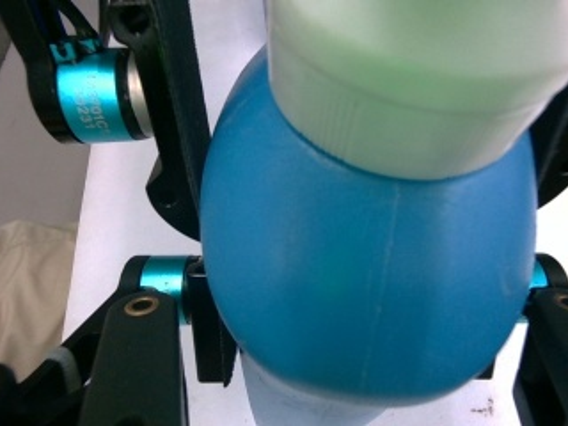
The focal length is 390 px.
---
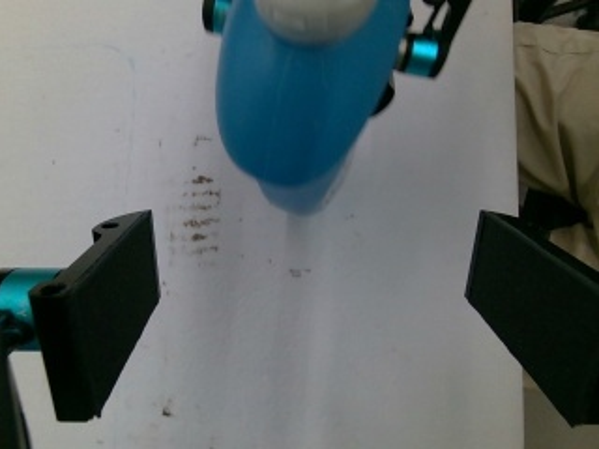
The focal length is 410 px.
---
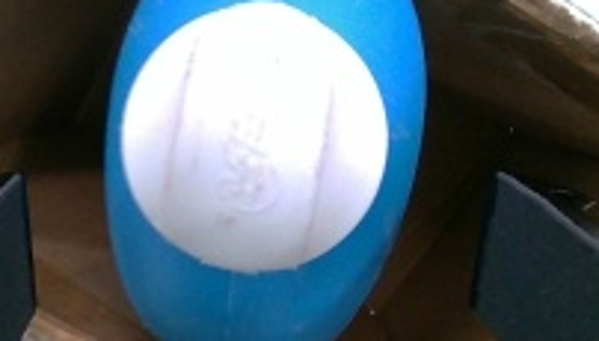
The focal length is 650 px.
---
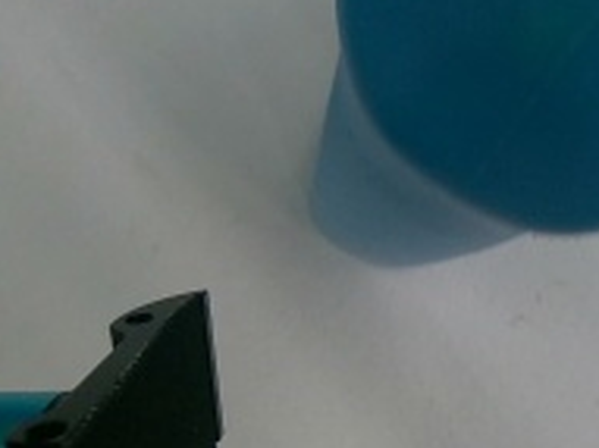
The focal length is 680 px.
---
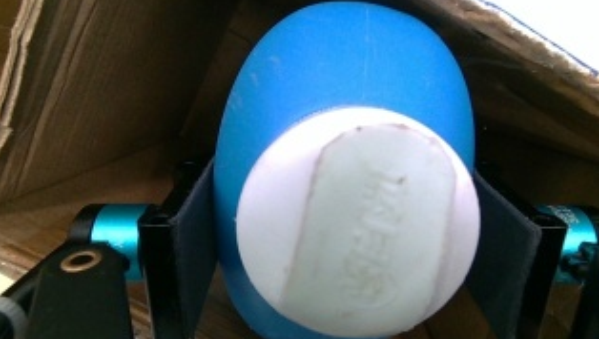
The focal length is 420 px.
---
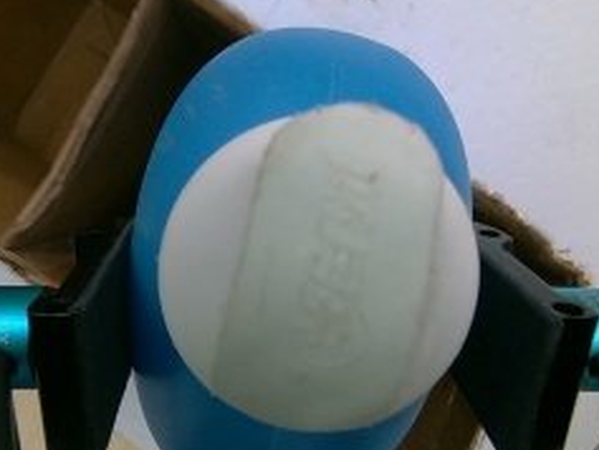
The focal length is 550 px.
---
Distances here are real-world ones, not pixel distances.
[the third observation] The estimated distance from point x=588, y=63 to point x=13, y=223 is 9 cm.
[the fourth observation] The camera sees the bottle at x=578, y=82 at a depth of 6 cm.
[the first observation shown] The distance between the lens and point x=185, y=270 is 8 cm.
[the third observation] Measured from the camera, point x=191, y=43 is 8 cm away.
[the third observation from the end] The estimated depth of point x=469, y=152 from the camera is 6 cm.
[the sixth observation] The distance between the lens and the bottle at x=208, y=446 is 9 cm.
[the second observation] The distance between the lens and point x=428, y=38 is 15 cm.
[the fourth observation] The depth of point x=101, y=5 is 23 cm.
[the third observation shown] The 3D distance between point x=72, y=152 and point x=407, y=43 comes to 16 cm.
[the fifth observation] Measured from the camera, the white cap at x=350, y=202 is 7 cm away.
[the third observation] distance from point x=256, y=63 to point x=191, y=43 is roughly 1 cm
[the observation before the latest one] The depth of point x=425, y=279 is 7 cm.
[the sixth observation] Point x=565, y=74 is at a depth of 32 cm.
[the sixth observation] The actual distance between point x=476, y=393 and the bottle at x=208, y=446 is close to 5 cm.
